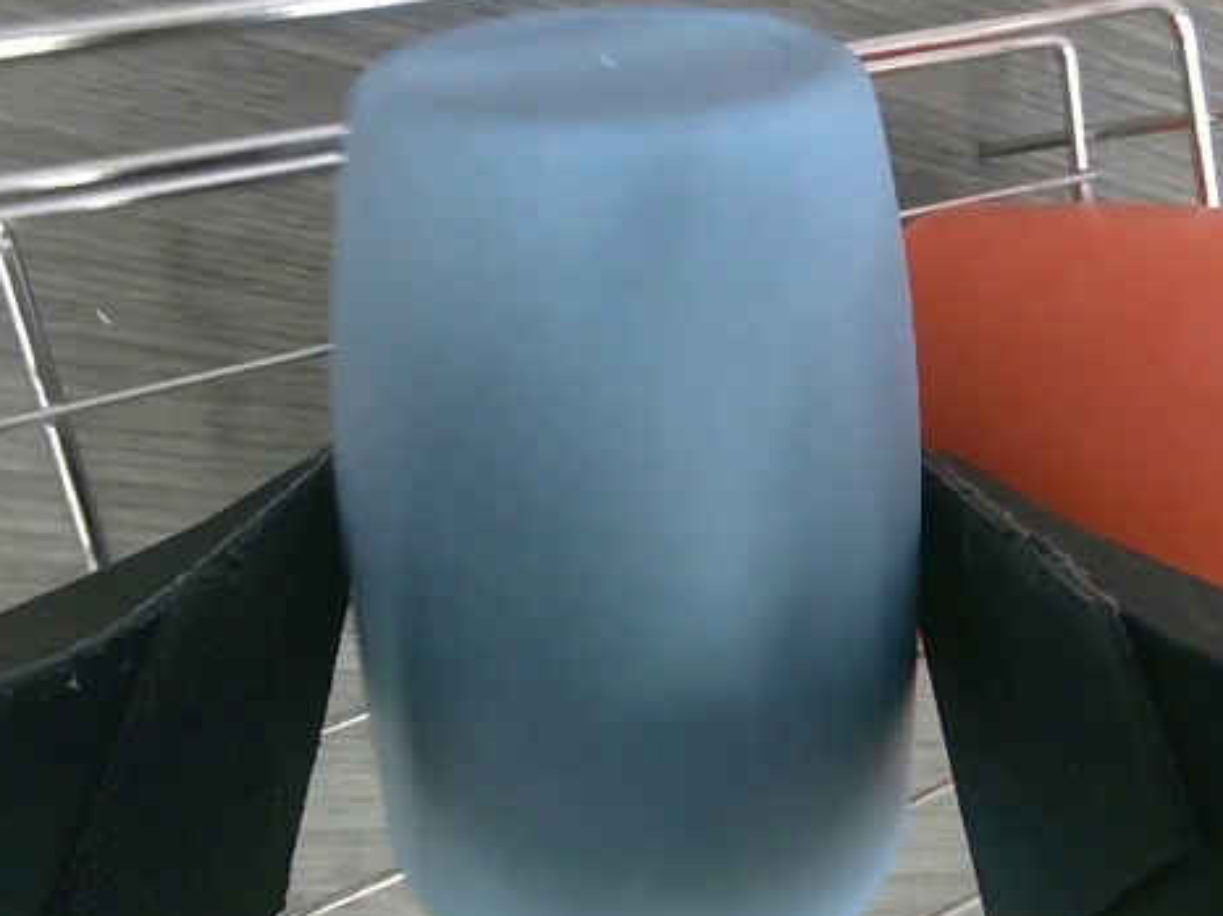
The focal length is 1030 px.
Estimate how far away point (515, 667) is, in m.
0.104
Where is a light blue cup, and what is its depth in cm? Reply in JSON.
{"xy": [625, 363], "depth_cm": 9.6}
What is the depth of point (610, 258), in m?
0.095
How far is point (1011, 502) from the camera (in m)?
0.120
